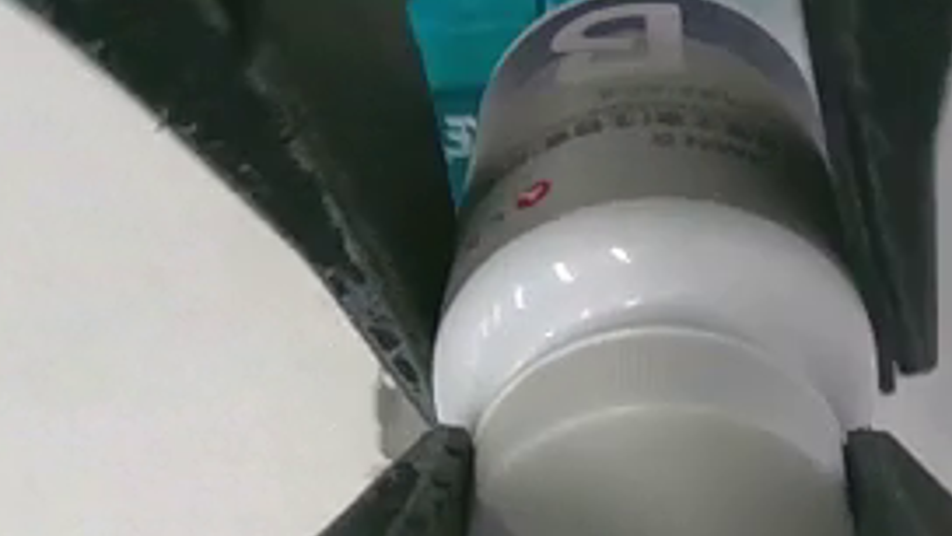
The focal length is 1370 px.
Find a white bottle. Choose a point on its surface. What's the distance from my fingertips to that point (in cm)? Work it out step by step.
Where the fingertips would meet: at (664, 462), depth ≈ 14.9 cm
White bottle: at (652, 362), depth ≈ 12.9 cm
Ahead = object depth - fingertip depth = 12.9 - 14.9 = -2.0 cm
Right of the fingertips ≈ -0.1 cm
Down from the fingertips ≈ -1.2 cm
Straight-line distance = sqrt(ahead^2 + right^2 + down^2) = sqrt((-2.0)^2 + (-0.1)^2 + (-1.2)^2) = 2.3 cm
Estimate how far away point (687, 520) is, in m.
0.130
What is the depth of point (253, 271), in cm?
34.0
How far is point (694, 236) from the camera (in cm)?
14.0
